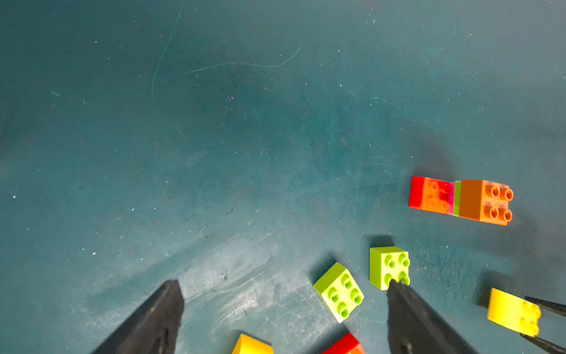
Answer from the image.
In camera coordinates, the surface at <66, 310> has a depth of 7.8 in.
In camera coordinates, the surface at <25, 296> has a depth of 7.5 in.
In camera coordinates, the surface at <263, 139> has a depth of 9.2 in.
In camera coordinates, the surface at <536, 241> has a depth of 13.2 in.
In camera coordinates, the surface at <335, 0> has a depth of 9.8 in.
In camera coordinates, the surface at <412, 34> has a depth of 10.8 in.
